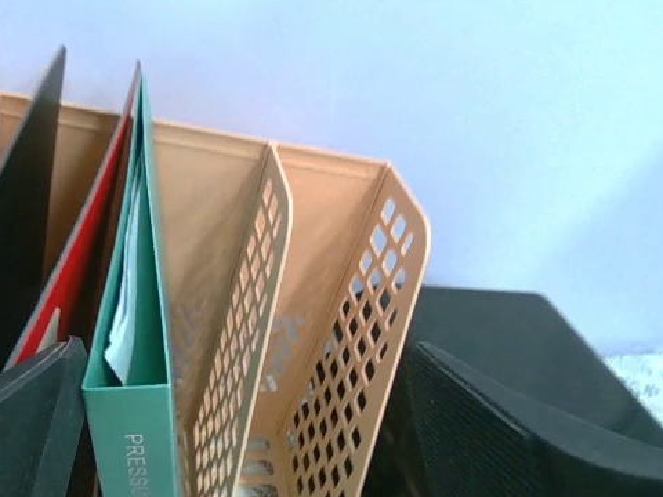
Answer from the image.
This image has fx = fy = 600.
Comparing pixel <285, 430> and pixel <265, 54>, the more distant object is pixel <285, 430>.
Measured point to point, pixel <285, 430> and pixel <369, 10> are 33.4 centimeters apart.
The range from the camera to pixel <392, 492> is 35.8 centimeters.
